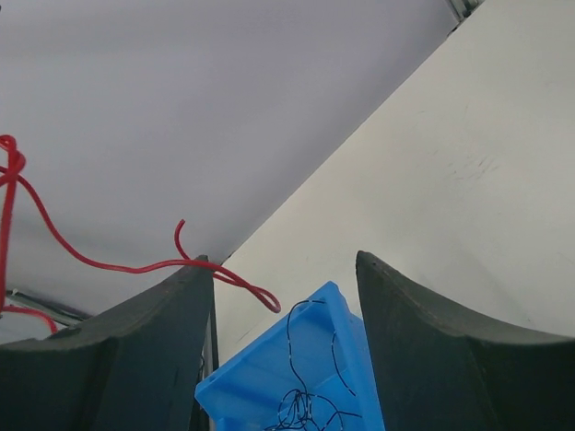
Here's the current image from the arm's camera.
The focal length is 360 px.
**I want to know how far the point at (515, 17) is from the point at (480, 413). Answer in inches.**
24.2 inches

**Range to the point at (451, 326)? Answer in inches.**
Maybe 2.9 inches.

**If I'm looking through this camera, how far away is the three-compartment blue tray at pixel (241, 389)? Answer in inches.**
The camera is 15.2 inches from the three-compartment blue tray at pixel (241, 389).

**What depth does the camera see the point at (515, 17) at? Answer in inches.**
Somewhere near 19.8 inches.

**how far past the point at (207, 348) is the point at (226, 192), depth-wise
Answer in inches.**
The point at (226, 192) sits 4.8 inches further back.

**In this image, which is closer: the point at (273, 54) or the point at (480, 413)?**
The point at (480, 413) is nearer.

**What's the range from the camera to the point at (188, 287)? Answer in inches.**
The camera is 4.4 inches from the point at (188, 287).

